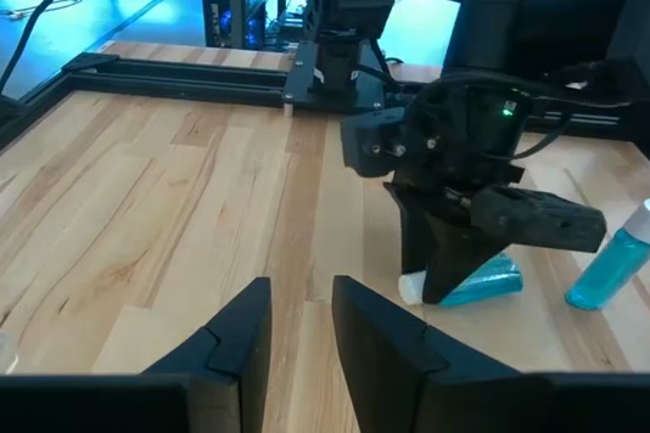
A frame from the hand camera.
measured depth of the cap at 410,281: 0.296 m.
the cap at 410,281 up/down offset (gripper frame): 0.091 m down.
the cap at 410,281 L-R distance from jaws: 0.096 m to the right.
